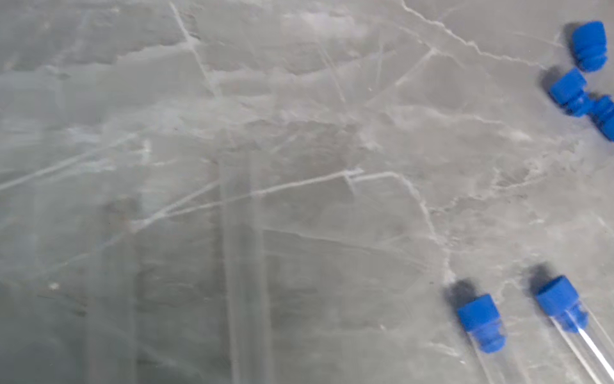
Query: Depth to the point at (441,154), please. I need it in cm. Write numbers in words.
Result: Twenty centimetres.
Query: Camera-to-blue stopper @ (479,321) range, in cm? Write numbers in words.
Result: Sixteen centimetres.
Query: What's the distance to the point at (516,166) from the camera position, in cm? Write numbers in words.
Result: Nineteen centimetres.
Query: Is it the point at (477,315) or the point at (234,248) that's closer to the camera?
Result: The point at (477,315).
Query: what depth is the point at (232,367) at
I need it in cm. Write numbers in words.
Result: Seventeen centimetres.
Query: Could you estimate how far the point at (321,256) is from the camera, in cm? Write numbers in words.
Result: Nineteen centimetres.
